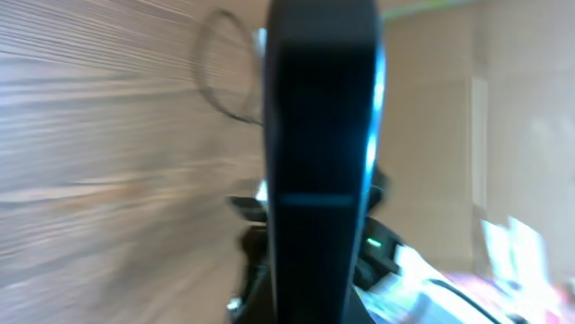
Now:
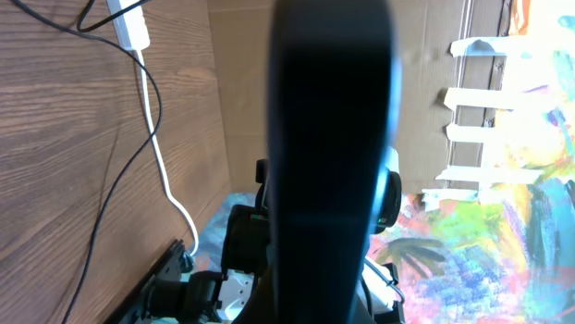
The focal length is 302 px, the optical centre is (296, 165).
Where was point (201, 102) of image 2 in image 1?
hidden
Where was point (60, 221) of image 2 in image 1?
[216, 265]
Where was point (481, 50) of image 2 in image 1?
out of view
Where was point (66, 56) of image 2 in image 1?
[236, 137]
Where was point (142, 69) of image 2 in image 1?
hidden
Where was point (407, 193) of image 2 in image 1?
[552, 284]
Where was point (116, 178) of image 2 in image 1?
hidden
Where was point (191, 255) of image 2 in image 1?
hidden
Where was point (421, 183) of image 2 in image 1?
[573, 274]
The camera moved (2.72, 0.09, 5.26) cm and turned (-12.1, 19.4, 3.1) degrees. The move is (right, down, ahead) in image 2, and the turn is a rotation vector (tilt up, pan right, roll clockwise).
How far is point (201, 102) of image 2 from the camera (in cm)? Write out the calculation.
Match in image 1: hidden, so can't triangulate
Depth by eye: about 83.6 cm
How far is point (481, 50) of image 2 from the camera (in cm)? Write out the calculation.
Match in image 1: out of view, so can't triangulate
Depth by eye: about 86.5 cm
